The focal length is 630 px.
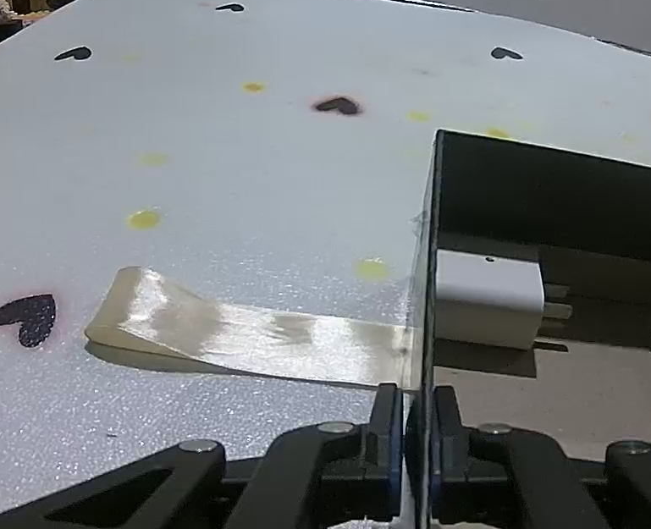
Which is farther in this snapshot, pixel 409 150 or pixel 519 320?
pixel 409 150

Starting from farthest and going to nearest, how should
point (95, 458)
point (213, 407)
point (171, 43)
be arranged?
point (171, 43) → point (213, 407) → point (95, 458)

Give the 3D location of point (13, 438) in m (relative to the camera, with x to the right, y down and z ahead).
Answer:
(-0.106, 0.058, 0.189)

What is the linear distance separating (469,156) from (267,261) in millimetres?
97

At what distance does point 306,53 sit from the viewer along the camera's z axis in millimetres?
472

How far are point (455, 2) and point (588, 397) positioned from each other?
1.086 meters

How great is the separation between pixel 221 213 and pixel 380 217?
0.077m

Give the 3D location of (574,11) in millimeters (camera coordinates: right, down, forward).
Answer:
(468, -492, 1083)

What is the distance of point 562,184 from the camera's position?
0.233 m

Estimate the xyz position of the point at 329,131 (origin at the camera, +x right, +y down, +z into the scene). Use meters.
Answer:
(0.002, -0.079, 0.371)

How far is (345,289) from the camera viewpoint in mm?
262

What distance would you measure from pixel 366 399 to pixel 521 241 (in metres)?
0.093

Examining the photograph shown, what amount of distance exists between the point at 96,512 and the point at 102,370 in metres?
0.150

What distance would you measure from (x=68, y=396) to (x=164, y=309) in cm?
5.1

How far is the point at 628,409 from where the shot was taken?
0.702ft

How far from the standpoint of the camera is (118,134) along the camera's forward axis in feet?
1.162

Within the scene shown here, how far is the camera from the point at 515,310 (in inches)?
8.71

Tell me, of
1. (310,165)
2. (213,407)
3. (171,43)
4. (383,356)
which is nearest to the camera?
(213,407)

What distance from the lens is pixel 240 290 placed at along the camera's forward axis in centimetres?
25.7

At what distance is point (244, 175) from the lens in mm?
327

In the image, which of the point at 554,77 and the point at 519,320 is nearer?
the point at 519,320

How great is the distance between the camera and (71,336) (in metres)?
0.229

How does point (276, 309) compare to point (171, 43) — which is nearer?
point (276, 309)
